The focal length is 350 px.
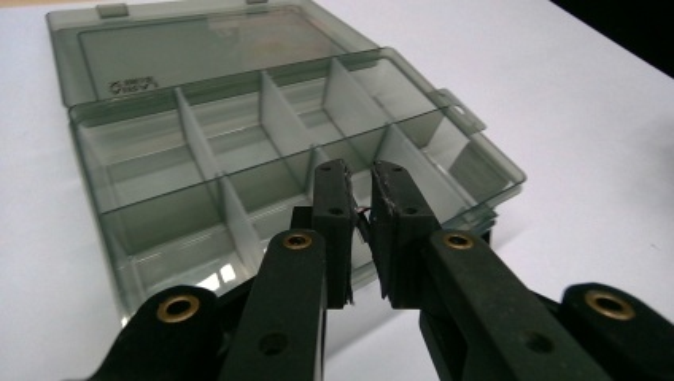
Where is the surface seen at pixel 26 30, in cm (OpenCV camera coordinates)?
(-22.0, -11.3, 24.3)

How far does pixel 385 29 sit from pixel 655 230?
27.9 centimetres

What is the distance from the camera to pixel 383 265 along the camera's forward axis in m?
0.09

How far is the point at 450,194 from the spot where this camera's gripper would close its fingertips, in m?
0.08

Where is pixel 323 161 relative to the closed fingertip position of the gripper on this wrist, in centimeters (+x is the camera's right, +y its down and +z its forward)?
(-1.1, -1.0, 6.3)

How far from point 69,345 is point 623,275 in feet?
0.99

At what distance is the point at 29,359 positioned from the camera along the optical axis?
0.440ft

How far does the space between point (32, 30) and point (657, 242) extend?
46.6 cm

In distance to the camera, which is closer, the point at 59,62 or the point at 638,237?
the point at 59,62

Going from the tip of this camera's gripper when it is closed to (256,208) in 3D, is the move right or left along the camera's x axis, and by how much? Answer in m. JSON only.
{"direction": "left", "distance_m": 0.048}

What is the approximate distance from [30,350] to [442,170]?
0.23 metres

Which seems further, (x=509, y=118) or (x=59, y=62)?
(x=509, y=118)

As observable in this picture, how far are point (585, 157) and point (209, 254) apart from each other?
0.30m

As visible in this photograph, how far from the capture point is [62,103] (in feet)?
0.66

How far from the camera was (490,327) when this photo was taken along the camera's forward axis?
0.05 m

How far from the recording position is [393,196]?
3.46 inches

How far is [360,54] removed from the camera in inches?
9.18

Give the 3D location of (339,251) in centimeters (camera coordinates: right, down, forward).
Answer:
(0.1, 1.4, 8.1)

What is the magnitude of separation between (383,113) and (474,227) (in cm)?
7.9

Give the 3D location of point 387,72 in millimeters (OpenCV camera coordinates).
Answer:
(36, -85, 248)

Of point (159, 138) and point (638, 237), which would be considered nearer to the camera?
point (159, 138)

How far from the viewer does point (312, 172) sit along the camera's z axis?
184 millimetres

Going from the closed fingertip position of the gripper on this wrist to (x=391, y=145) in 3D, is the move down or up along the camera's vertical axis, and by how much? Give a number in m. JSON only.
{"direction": "up", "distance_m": 0.021}

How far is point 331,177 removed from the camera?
10.0 cm

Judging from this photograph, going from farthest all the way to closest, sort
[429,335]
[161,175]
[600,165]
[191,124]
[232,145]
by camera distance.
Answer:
[600,165]
[232,145]
[161,175]
[191,124]
[429,335]

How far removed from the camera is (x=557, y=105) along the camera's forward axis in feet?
1.05

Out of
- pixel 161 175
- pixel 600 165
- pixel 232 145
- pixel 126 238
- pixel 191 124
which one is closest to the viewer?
pixel 126 238
